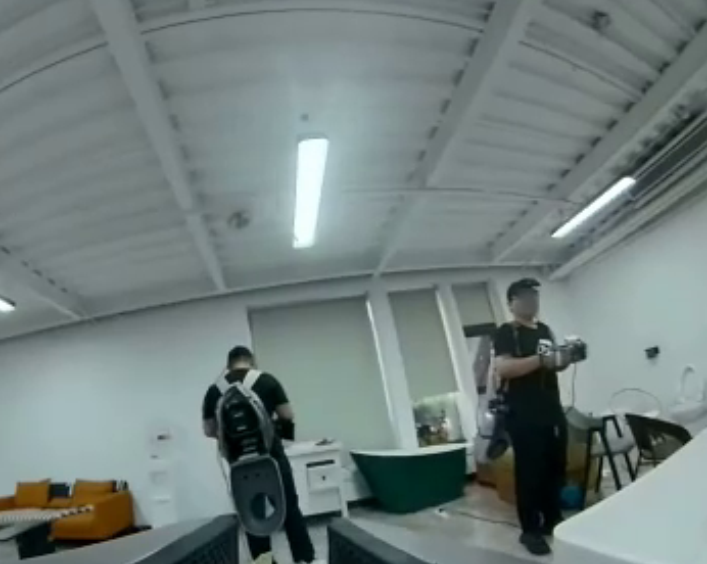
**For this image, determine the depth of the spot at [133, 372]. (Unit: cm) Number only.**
290.6

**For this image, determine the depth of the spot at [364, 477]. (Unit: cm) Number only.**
279.6

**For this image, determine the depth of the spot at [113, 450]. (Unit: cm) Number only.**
245.1

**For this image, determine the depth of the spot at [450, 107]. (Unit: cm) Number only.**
216.9

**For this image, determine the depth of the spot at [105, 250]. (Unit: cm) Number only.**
238.6

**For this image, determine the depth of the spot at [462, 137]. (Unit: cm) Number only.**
223.5

